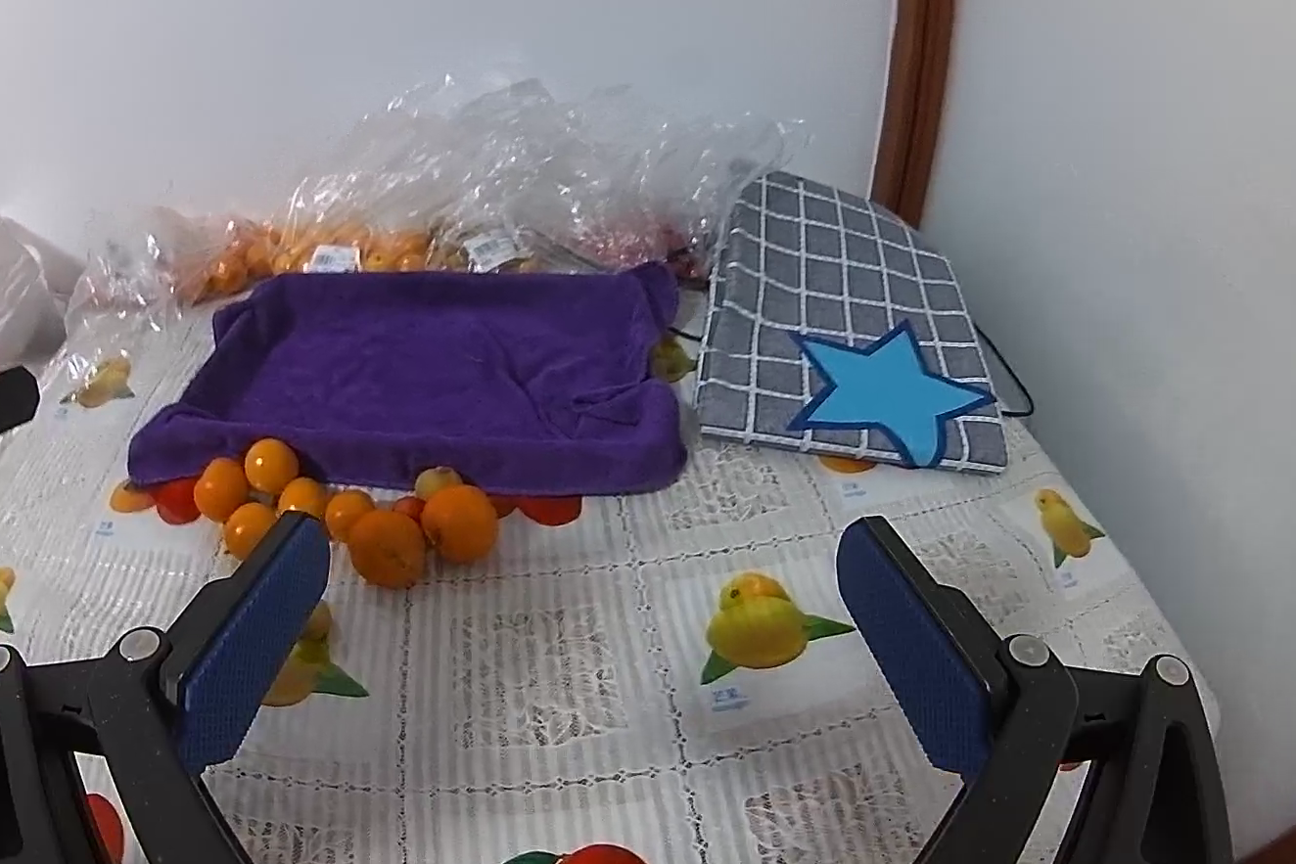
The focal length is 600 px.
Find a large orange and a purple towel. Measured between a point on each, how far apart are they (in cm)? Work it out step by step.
Large orange: at (459, 520), depth ≈ 29.5 cm
Purple towel: at (524, 383), depth ≈ 43.3 cm
Gap in the image plane ≈ 6.6 cm
Depth gap = 43.3 - 29.5 = 13.8 cm
Straight-line distance = sqrt(gap in the image plane^2 + depth gap^2) = sqrt(6.6^2 + 13.8^2) = 15.3 cm
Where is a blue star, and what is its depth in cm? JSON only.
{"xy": [883, 387], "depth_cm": 40.1}
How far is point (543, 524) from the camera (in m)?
0.34
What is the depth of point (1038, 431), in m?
0.48
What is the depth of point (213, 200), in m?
0.60
